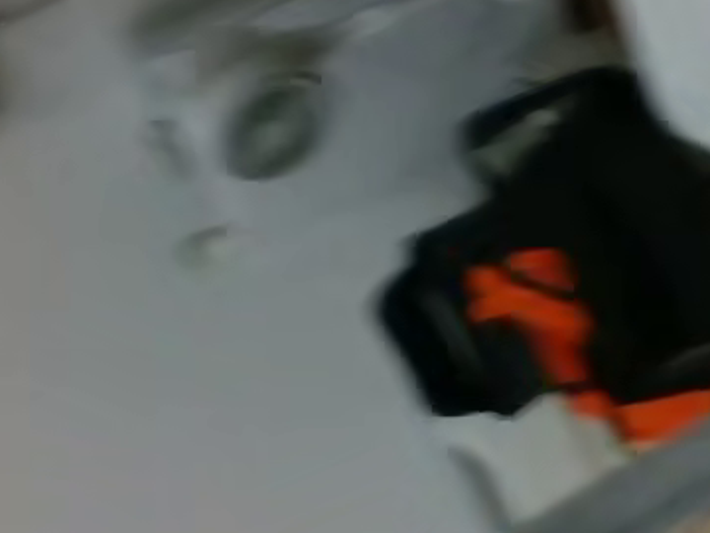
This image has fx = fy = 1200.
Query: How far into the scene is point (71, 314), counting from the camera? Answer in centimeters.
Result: Depth: 298.4 centimeters.
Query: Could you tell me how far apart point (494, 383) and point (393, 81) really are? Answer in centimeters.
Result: Roughly 80.4 centimeters in a straight line.
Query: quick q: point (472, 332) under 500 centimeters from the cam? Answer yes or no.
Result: Yes.
